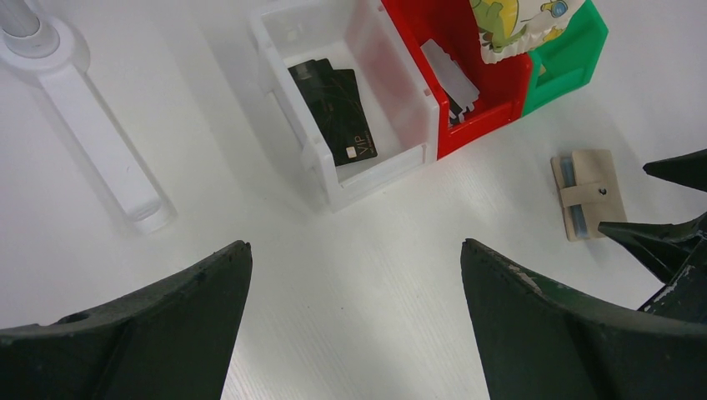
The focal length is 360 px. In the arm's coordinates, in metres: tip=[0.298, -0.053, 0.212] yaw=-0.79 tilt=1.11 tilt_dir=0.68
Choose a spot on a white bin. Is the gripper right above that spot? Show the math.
White bin: pixel (342, 31)
Spot straight below the gripper: (311, 265)
Offset right in the picture ≈ 0.024 m
Offset up in the picture ≈ 0.244 m
Picture right, in the arm's axes = (cos(yaw), sin(yaw)) = (cos(-0.79), sin(-0.79)) = (0.704, -0.710)
Picture up, in the arm's axes = (-sin(yaw), cos(yaw)) = (0.710, 0.704)
Move = offset right × picture right + offset up × picture up = 0.024 × (0.704, -0.710) + 0.244 × (0.710, 0.704) = (0.190, 0.155) m
Target = tip + move = (0.298, -0.053) + (0.190, 0.155) = (0.488, 0.102) m
Distance to move = √(0.190² + 0.155²) = 0.245 m
Lined up (within 0.02 m)? 0.245 ≥ 0.02, so no
